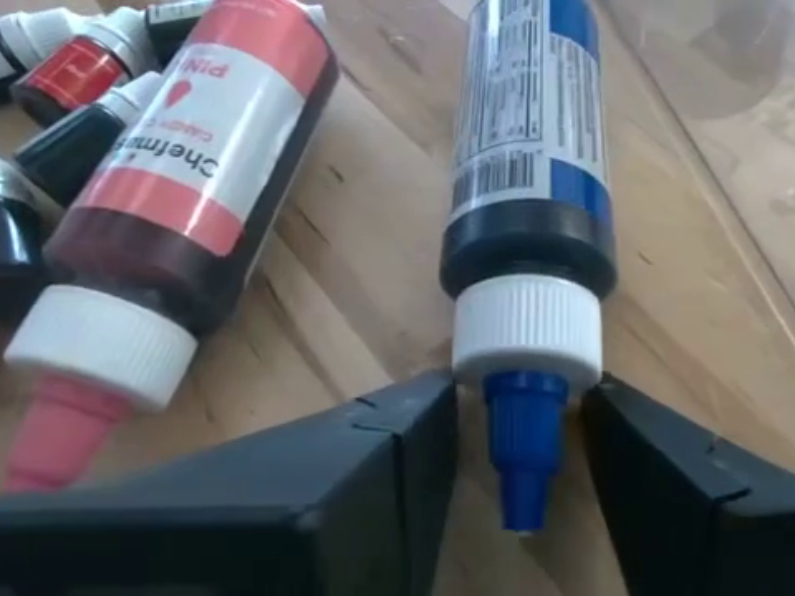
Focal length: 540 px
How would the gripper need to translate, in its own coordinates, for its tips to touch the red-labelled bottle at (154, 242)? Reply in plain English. To land the fingertips on the red-labelled bottle at (154, 242), translate the gripper 7.1 centimetres to the left, 3.1 centimetres up and 0.2 centimetres forward.
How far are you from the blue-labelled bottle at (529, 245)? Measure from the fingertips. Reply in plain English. From the fingertips, the distance to the blue-labelled bottle at (529, 245) comes to 3.3 centimetres.
